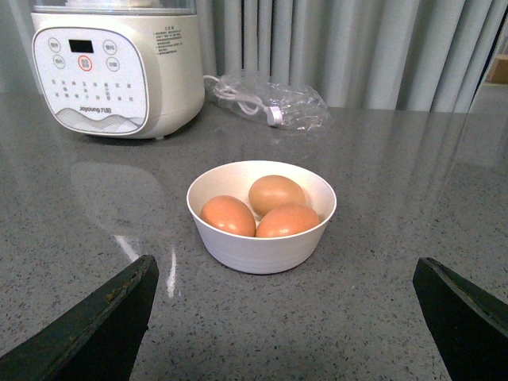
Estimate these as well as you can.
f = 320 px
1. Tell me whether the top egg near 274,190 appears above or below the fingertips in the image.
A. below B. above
B
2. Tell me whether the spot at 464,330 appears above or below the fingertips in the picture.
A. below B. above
A
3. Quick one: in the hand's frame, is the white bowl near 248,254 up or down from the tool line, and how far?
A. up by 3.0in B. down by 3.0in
B
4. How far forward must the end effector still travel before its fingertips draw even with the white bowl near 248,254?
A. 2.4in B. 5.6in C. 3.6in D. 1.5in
C
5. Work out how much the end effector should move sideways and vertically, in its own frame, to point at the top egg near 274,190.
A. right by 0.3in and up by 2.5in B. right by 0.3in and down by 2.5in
B
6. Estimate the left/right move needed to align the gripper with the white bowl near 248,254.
left by 0.5in
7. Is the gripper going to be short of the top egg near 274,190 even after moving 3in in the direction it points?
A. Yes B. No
A
